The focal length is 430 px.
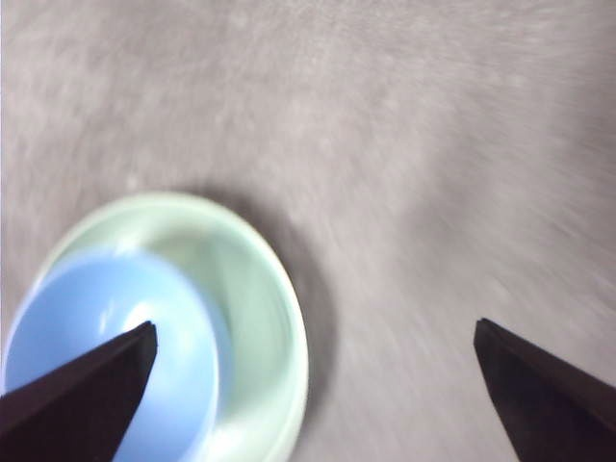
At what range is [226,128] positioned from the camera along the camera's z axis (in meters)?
0.291

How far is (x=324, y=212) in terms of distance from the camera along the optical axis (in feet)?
0.865

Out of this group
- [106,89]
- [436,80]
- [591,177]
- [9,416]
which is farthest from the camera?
[106,89]

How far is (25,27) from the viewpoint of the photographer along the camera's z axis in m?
0.356

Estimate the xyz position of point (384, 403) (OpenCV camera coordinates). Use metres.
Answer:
(0.038, 0.097, 0.242)

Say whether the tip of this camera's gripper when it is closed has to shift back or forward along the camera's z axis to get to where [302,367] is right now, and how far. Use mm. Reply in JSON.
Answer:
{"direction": "forward", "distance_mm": 123}

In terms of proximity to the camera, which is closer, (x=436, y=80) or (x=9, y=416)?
(x=9, y=416)

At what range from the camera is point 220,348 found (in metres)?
0.236

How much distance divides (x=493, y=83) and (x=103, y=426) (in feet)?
0.804

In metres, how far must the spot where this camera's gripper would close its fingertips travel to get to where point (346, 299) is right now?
0.132

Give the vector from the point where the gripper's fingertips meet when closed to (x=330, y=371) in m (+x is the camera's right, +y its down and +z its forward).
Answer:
(0.008, 0.052, 0.129)

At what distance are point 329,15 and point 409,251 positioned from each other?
15.9cm

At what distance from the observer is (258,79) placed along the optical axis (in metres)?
0.288

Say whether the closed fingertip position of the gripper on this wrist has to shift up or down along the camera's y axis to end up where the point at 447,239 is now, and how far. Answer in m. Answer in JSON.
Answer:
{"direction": "up", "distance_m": 0.024}

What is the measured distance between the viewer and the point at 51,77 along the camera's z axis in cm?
34.0

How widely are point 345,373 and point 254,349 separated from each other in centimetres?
5.5

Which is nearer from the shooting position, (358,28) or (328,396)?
(328,396)

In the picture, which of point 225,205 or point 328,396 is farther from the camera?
point 225,205

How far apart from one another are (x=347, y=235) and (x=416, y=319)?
0.202 ft

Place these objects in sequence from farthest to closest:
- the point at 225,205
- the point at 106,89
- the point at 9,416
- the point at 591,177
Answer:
the point at 106,89
the point at 225,205
the point at 591,177
the point at 9,416

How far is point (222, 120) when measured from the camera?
292mm

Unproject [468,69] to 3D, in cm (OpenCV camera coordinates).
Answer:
(8.8, -9.2, 25.1)

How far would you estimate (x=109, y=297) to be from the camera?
267 millimetres

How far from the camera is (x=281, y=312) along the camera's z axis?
25.6 cm

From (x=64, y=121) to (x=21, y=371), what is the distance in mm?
184

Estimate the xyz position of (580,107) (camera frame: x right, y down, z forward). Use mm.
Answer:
(141, -65, 232)

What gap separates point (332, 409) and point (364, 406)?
0.019 metres
